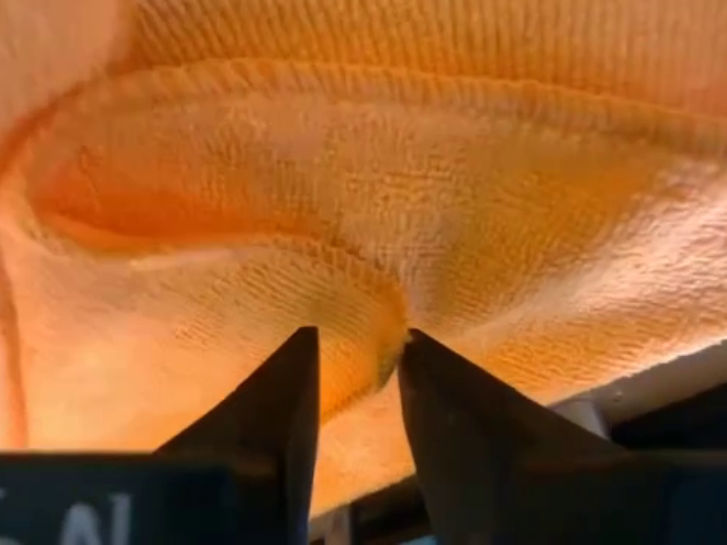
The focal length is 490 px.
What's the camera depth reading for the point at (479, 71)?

Close to 8.3 centimetres.

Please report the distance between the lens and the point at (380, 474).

Approximately 15.7 centimetres.

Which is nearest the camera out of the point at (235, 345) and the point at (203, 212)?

the point at (203, 212)

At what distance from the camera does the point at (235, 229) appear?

About 9.7 centimetres from the camera.

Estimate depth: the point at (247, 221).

9.6 centimetres, roughly.

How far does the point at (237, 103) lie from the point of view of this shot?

Depth: 8.1 centimetres.

